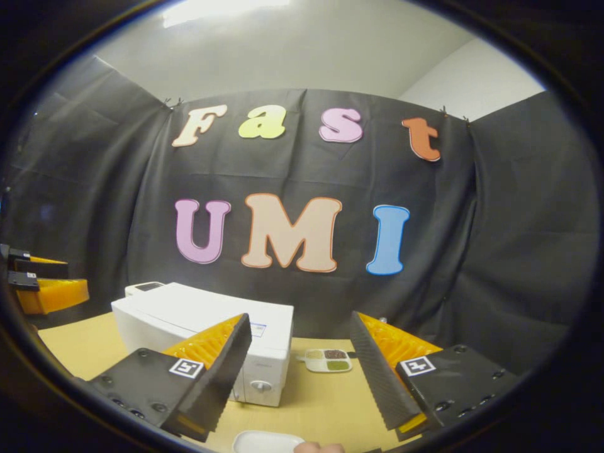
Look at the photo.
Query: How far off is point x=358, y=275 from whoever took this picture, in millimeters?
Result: 746 millimeters
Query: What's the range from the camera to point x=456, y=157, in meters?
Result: 0.691 meters
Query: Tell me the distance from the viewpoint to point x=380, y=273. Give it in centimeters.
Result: 74.1 centimeters
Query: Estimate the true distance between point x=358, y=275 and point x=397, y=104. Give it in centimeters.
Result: 95.7 centimeters
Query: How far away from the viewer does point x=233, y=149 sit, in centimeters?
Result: 79.6 centimeters
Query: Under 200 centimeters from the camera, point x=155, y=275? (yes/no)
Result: Yes
